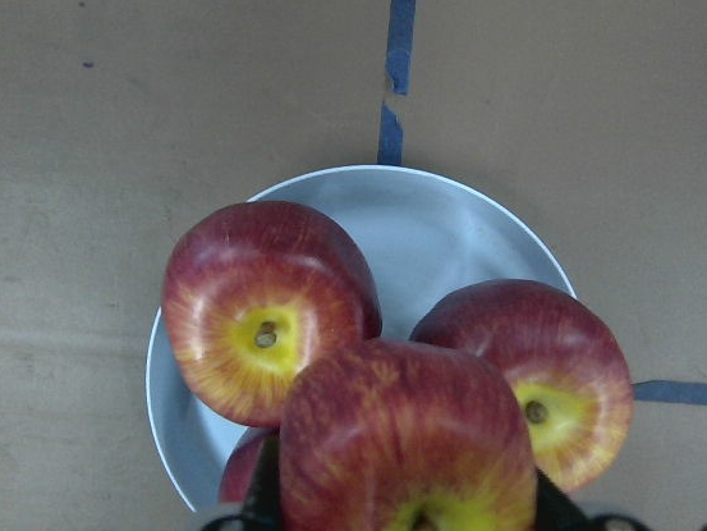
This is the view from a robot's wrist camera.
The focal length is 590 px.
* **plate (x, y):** column 448, row 223
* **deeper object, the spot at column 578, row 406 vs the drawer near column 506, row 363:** not in frame
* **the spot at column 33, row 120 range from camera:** 24.5 centimeters
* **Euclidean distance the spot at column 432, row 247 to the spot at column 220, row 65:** 11.6 centimeters
